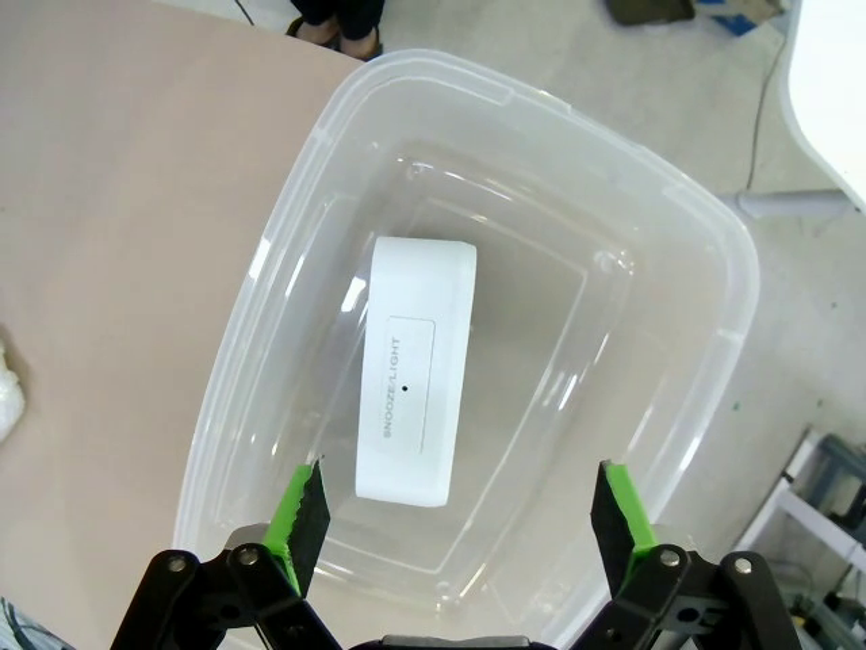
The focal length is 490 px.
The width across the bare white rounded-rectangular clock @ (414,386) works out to 0.046 meters.
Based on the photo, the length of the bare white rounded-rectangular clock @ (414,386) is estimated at 0.130 meters.
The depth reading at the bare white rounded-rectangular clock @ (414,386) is 0.225 meters.
